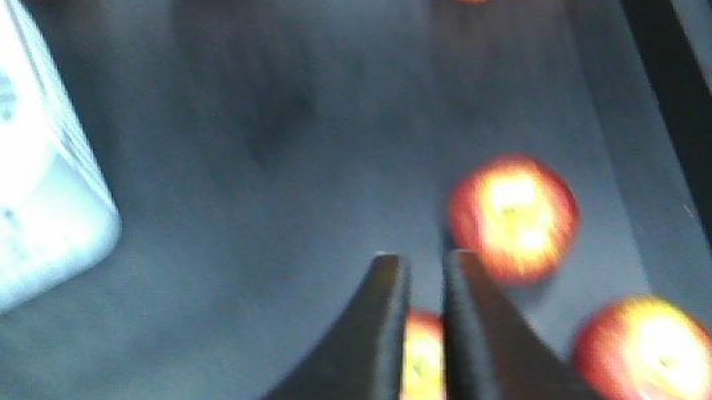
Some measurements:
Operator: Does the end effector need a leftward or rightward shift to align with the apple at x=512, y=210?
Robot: right
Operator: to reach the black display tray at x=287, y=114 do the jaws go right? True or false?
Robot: false
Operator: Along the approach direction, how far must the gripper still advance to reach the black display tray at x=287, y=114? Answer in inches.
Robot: 14.3 in
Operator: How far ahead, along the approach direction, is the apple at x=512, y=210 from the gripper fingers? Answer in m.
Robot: 0.229 m
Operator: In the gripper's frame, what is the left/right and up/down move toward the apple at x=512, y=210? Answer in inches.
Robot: right: 2.0 in, then down: 4.0 in
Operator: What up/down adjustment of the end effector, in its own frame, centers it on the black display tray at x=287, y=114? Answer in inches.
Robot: down: 3.5 in
